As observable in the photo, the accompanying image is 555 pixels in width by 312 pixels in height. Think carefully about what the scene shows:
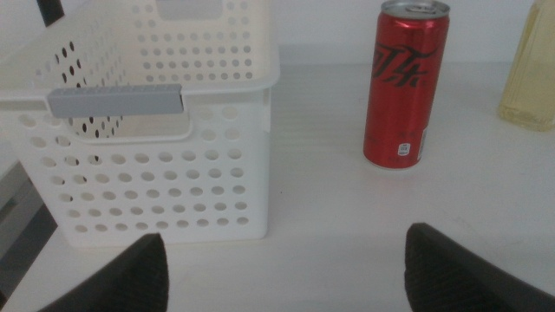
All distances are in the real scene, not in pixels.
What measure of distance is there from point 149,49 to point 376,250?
1.111ft

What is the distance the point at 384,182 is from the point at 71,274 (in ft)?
0.864

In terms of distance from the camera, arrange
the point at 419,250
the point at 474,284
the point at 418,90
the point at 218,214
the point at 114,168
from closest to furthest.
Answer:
the point at 474,284 → the point at 419,250 → the point at 114,168 → the point at 218,214 → the point at 418,90

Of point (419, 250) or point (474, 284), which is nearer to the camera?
point (474, 284)

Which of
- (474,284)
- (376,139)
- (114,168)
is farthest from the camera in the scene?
(376,139)

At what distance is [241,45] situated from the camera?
1.463 ft

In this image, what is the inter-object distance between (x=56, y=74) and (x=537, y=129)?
47.6cm

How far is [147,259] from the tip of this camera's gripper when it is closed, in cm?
4.2

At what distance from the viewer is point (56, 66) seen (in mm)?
322

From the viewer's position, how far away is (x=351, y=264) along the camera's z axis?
11.02 inches

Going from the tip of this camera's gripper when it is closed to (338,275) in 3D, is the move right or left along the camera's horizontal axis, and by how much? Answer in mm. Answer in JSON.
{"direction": "right", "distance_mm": 36}

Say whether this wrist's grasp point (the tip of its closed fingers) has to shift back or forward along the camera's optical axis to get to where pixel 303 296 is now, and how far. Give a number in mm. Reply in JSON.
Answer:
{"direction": "forward", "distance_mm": 140}

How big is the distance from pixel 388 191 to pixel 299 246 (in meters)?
0.104

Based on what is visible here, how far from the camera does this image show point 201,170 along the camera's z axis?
25.8 cm

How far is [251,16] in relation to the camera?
0.424 meters

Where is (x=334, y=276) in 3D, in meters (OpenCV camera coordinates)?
(0.036, 0.082, 0.272)

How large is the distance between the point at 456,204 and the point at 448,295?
26.1 centimetres

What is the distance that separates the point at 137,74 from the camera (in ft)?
1.536

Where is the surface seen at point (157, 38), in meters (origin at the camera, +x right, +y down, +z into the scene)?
(-0.142, -0.137, 0.450)

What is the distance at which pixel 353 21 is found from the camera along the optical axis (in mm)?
579

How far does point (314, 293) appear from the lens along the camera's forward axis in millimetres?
261

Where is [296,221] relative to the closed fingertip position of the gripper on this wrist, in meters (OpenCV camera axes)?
(0.008, 0.023, 0.201)

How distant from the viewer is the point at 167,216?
0.947 feet

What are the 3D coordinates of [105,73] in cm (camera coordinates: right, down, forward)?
(-18.1, -8.7, 40.6)

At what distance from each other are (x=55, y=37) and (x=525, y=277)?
1.304 feet

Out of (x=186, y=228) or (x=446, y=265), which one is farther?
(x=186, y=228)

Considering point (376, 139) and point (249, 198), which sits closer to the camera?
point (249, 198)
